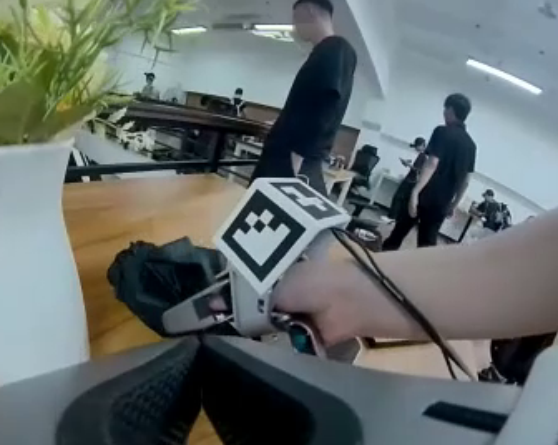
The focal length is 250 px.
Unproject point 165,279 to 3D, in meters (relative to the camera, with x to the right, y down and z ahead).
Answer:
(-0.125, 0.067, 0.259)

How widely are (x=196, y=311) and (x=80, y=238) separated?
1.030ft

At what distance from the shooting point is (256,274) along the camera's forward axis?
193 millimetres

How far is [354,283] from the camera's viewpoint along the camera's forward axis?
0.207 m

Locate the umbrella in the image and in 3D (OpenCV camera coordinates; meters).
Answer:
[155, 281], at (-0.138, 0.070, 0.258)

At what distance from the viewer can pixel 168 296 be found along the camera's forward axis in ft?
0.839

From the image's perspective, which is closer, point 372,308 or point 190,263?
point 372,308

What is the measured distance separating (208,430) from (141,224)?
407mm

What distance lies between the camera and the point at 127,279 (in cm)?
25.2

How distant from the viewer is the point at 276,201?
0.653ft

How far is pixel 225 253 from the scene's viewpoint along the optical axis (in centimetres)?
20.6

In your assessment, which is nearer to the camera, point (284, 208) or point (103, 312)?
point (284, 208)

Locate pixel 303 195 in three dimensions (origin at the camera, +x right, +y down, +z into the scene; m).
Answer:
(0.020, -0.023, 0.217)

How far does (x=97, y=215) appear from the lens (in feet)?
1.425

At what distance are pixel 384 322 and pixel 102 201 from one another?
0.583 meters

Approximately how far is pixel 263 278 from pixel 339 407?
13.0cm

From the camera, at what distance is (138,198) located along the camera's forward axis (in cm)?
56.9
